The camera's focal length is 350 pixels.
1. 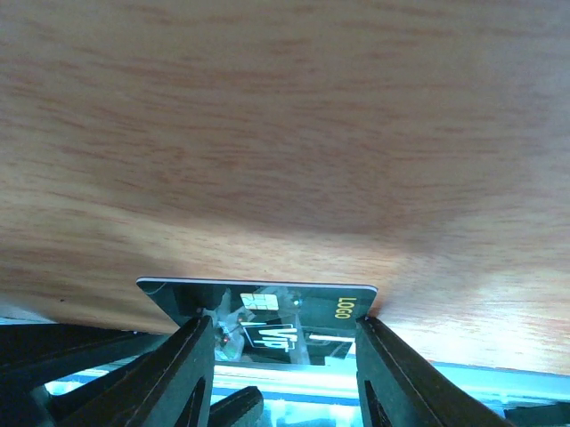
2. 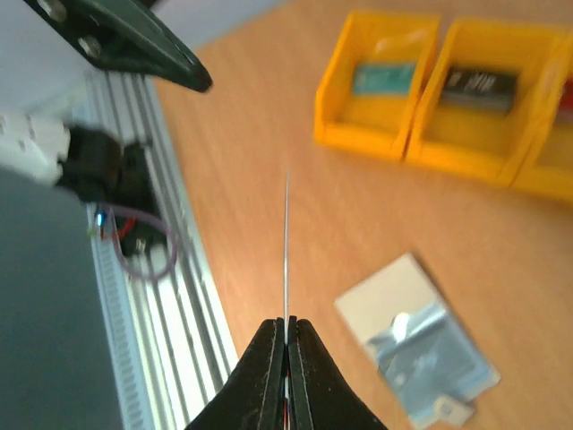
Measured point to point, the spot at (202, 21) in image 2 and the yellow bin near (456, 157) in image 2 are 53.6 cm apart.
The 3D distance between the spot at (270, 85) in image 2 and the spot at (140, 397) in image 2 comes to 48.7 cm.
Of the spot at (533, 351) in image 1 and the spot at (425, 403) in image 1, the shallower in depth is the spot at (425, 403) in image 1.
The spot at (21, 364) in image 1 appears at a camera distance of 9.8 cm.
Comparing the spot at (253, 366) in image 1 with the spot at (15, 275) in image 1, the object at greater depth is the spot at (253, 366) in image 1.
